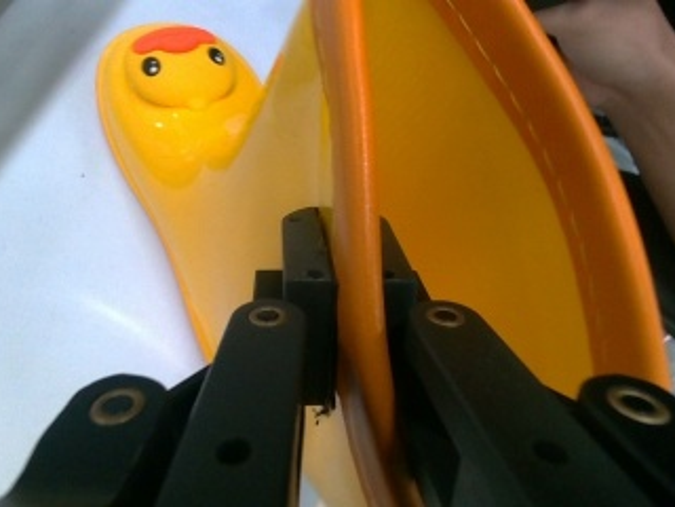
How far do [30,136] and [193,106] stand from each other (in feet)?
0.290

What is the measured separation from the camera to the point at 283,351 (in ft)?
0.225

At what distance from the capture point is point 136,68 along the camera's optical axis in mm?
190

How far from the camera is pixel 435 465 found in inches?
2.82

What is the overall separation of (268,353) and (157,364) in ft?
0.582

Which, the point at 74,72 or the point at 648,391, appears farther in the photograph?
the point at 74,72

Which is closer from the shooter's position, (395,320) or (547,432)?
(547,432)

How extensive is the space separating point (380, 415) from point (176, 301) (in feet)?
0.572

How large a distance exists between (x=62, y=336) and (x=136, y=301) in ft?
0.121

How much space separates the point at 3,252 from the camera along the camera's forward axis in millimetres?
199

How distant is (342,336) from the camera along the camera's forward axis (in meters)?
0.086

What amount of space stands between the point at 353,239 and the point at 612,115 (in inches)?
11.51

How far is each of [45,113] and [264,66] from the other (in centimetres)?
12.1

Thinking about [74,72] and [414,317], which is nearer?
[414,317]

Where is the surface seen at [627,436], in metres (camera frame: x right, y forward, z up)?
(0.036, 0.059, -0.023)

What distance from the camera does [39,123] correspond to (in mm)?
212

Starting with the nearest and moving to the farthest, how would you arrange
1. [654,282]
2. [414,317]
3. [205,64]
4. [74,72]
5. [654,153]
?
[414,317] → [205,64] → [74,72] → [654,153] → [654,282]

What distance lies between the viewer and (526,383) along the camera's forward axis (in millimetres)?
64

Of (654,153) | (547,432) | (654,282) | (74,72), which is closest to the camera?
(547,432)

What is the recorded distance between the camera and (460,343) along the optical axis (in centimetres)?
7.2

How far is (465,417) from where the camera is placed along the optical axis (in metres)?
0.059

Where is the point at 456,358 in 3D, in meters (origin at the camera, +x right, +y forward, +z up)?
(0.017, 0.069, -0.015)

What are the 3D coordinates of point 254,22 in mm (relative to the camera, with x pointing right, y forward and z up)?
(-49, 266, 137)
